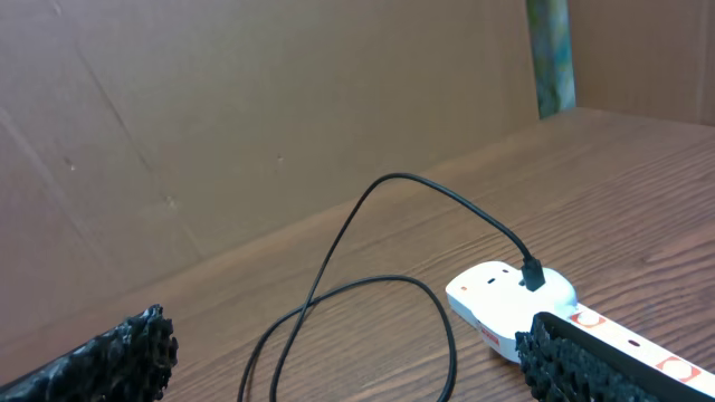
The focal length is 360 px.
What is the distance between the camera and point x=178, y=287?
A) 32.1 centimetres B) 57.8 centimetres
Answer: B)
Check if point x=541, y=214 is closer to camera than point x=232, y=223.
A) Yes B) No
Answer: A)
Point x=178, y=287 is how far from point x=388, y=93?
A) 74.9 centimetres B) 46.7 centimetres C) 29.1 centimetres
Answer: B)
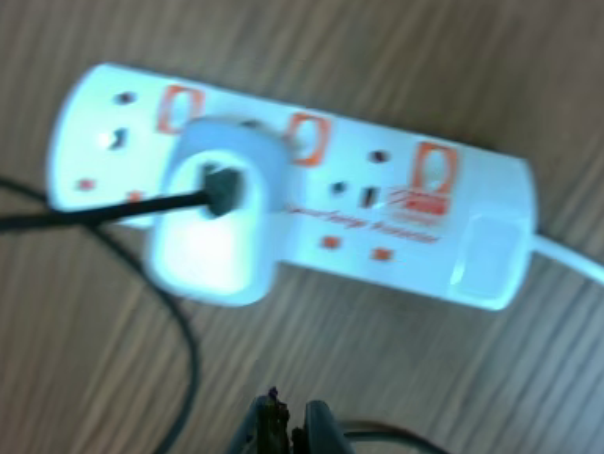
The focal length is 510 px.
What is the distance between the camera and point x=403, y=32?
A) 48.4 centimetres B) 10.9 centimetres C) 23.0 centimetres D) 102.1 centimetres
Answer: C)
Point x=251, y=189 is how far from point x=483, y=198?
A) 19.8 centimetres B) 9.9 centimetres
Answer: B)
